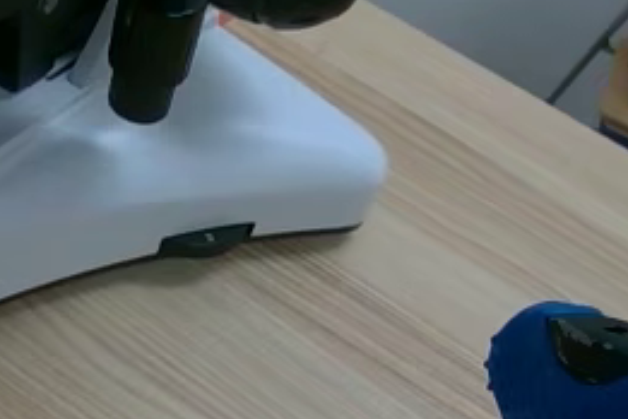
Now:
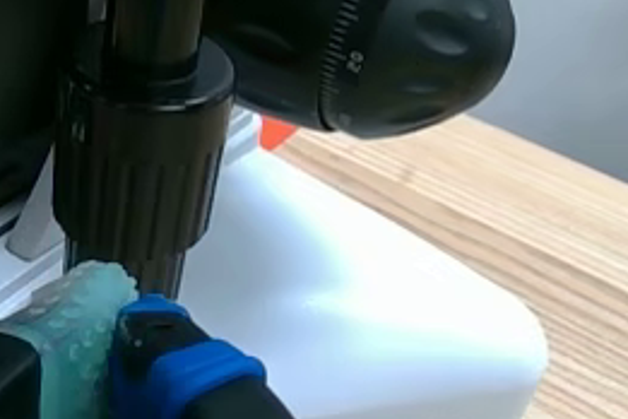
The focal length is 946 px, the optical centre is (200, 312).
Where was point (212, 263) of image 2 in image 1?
[189, 97]
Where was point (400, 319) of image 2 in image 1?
[296, 141]
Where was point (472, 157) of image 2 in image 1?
[373, 41]
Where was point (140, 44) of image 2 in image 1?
out of view
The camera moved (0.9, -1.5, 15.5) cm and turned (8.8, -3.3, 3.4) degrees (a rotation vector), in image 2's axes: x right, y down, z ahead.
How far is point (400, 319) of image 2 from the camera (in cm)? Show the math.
Same point in image 1: (296, 141)
Lens distortion: small
Without the rotation = (296, 141) rotated by (-8.8, 3.3, -3.4) degrees = (344, 280)
Parallax in x = 344 - 400 = -56 px
Pixels from centre = 344 - 200 = 144 px
Depth = (focal length × move right - pixels from centre × move ahead) / parallax = (946 × 0.9 - 144 × 15.5) / (-56) = (851.4 - 2232) / (-56) = -1380.6 / (-56) = 24.7 cm
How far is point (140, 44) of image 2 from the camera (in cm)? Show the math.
Same point in image 1: out of view, so can't triangulate
Depth by eye ≈ 13.4 cm
